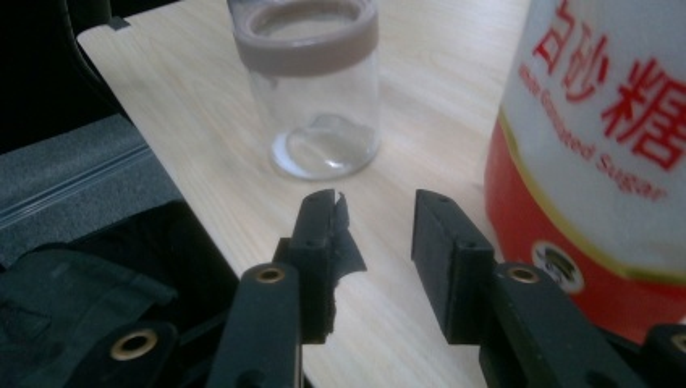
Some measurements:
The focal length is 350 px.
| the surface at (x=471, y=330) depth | 7.6 centimetres |
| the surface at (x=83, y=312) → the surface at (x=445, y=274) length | 30.7 centimetres |
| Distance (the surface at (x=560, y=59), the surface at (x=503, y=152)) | 5.2 centimetres |
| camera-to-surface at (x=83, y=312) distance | 27.2 centimetres |
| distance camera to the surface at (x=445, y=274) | 7.7 centimetres |
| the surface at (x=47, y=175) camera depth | 136.8 centimetres |
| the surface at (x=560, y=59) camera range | 11.1 centimetres |
